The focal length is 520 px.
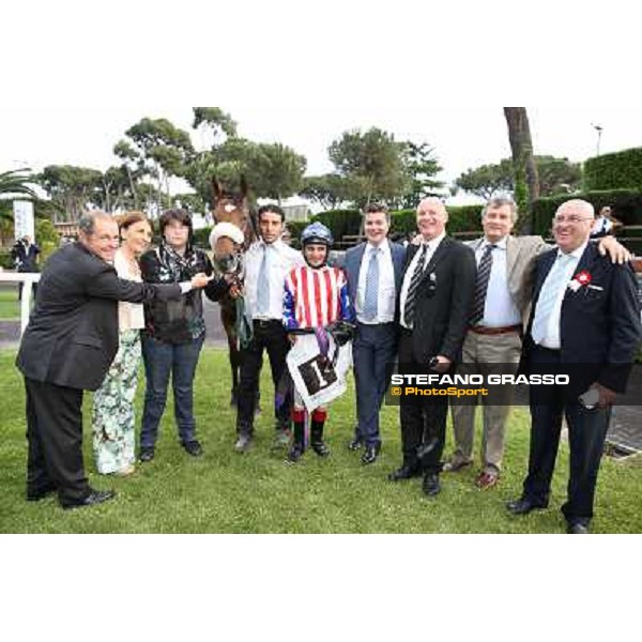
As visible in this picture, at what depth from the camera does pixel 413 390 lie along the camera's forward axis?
10.6 feet

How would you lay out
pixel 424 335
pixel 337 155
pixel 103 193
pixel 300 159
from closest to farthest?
pixel 424 335, pixel 300 159, pixel 337 155, pixel 103 193

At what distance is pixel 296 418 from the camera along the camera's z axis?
3801mm

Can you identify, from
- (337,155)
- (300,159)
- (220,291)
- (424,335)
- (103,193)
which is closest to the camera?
(424,335)

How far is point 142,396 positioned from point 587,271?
423 cm

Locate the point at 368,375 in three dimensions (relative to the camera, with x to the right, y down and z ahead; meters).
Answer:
(0.33, 0.38, 3.64)

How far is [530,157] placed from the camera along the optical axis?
874 centimetres

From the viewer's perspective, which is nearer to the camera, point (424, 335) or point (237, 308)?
point (424, 335)

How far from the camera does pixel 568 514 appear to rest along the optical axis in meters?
2.89

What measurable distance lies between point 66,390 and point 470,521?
2.36 m

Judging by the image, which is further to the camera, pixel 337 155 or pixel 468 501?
pixel 337 155

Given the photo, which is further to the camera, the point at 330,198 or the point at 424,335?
the point at 330,198

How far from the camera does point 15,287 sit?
17094 mm

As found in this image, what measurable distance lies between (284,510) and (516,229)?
8.17 meters

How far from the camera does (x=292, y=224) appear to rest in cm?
823

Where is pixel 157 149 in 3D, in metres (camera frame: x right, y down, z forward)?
(-2.25, -2.37, 7.24)

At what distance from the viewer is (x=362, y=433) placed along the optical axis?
3893 millimetres

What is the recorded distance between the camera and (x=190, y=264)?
3570 millimetres

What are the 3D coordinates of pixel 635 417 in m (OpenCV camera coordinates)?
(2.76, 0.85, 4.61)

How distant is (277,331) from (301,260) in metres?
0.54

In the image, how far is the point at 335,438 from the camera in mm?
4227

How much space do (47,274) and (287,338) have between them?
161 cm

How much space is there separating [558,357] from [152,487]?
252 cm
